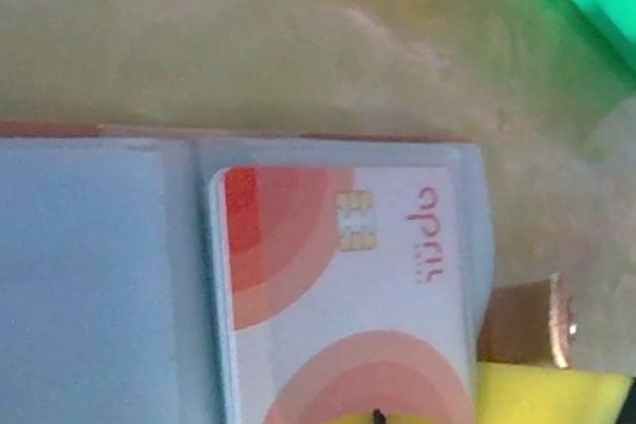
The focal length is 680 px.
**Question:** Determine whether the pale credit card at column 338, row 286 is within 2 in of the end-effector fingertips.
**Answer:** Yes.

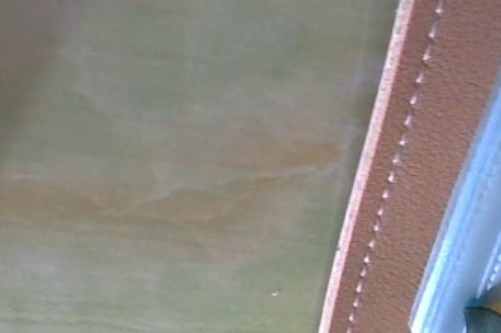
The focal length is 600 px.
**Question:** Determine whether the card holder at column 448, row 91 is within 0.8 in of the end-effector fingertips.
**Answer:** No.

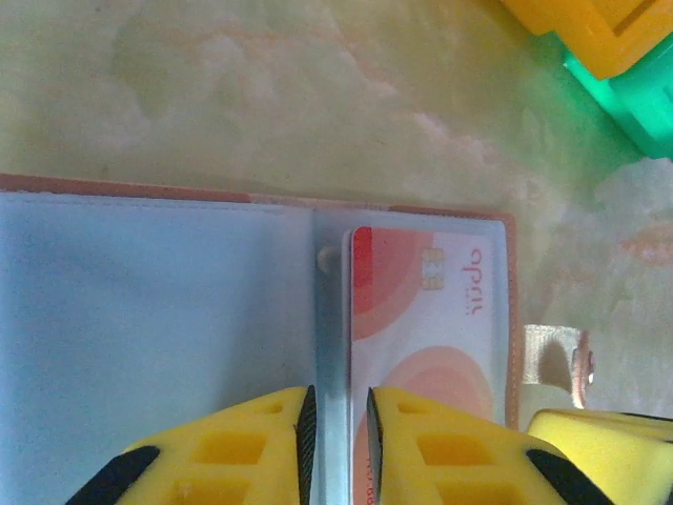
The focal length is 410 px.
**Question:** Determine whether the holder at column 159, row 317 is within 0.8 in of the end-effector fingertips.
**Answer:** No.

